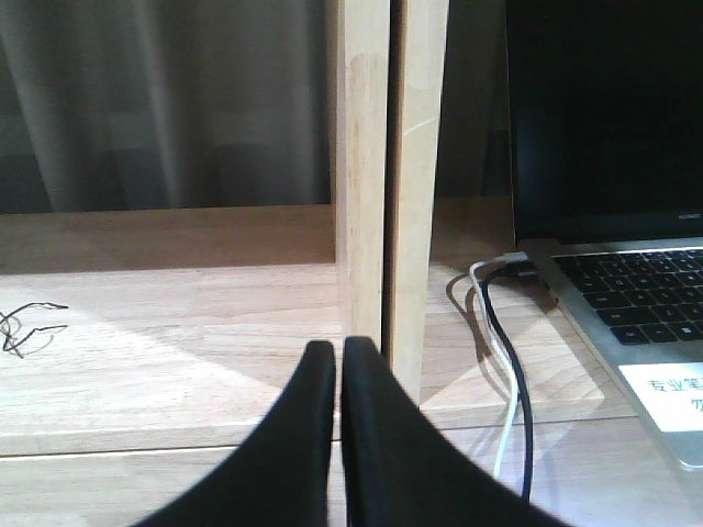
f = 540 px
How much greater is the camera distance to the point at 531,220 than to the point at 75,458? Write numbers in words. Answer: Six inches
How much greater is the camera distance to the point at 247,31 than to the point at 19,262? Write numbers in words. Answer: Four inches
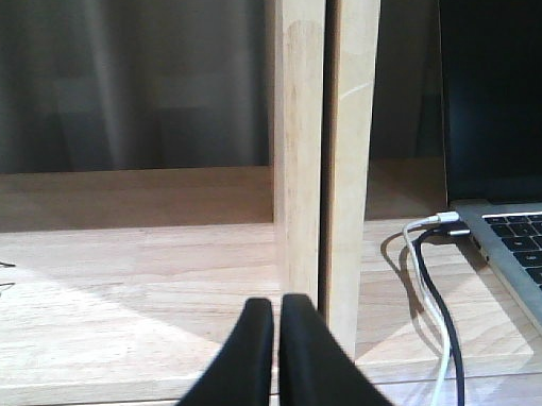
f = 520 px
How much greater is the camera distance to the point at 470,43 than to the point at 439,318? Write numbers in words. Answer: Five inches
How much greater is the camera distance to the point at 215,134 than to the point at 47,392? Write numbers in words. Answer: Thirteen inches
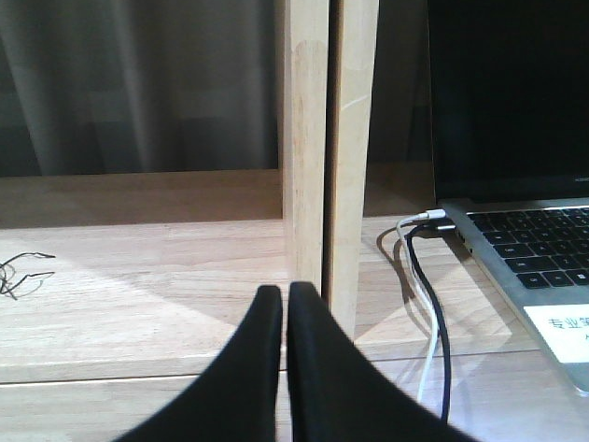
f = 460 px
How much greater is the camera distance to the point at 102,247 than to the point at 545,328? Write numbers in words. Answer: Four inches
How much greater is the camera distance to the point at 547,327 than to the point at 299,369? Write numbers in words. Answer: Ten inches
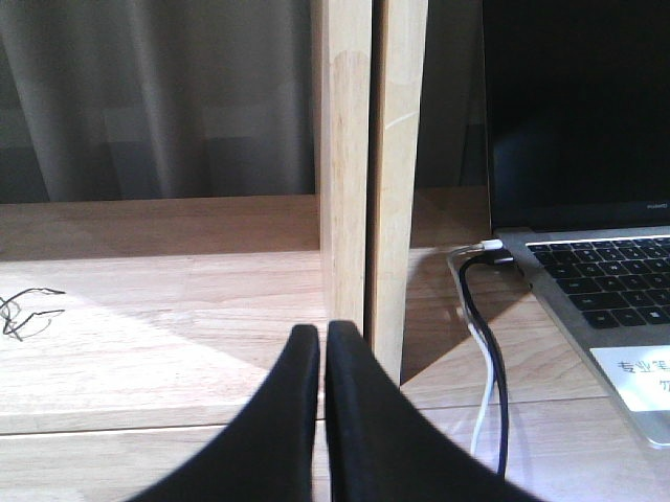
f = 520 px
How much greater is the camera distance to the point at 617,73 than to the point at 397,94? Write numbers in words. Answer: Nine inches
